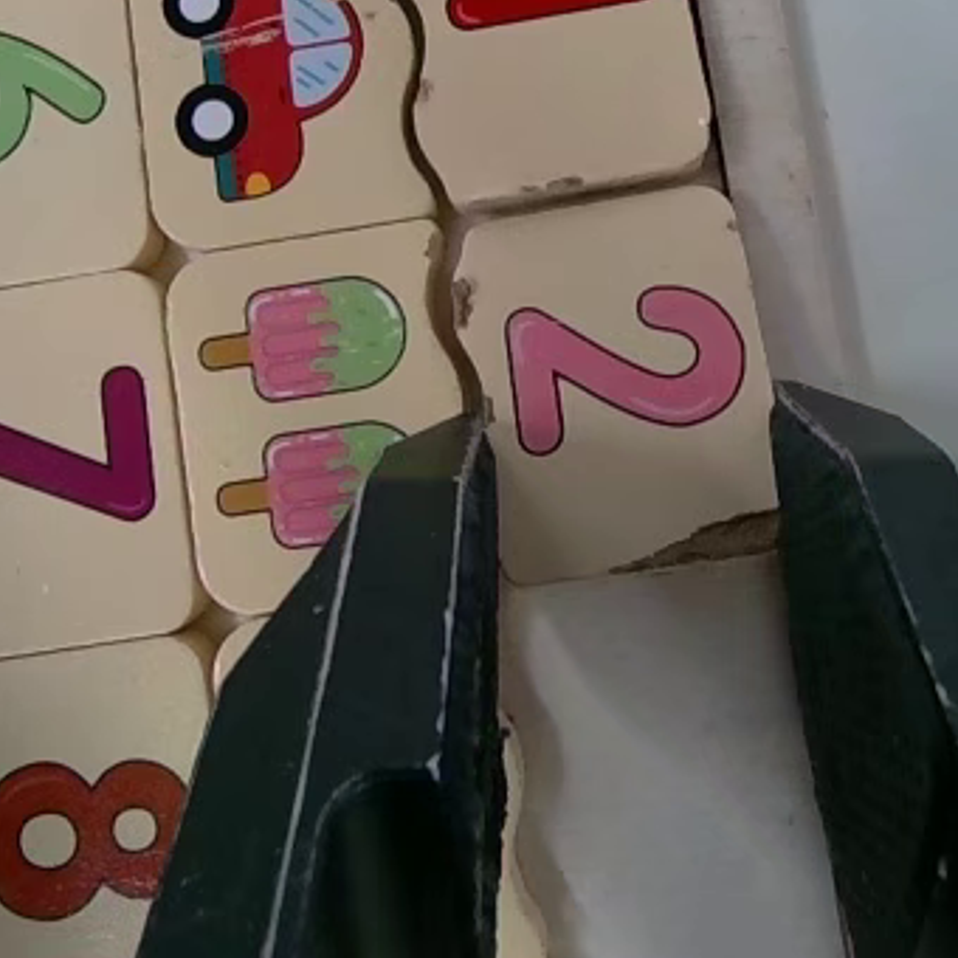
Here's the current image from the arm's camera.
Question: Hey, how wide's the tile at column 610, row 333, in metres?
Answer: 0.026 metres

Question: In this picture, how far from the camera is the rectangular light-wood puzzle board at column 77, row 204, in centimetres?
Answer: 11.6 centimetres

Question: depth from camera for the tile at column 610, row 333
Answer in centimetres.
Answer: 10.6 centimetres

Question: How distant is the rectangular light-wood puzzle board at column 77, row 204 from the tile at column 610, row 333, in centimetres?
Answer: 5.7 centimetres

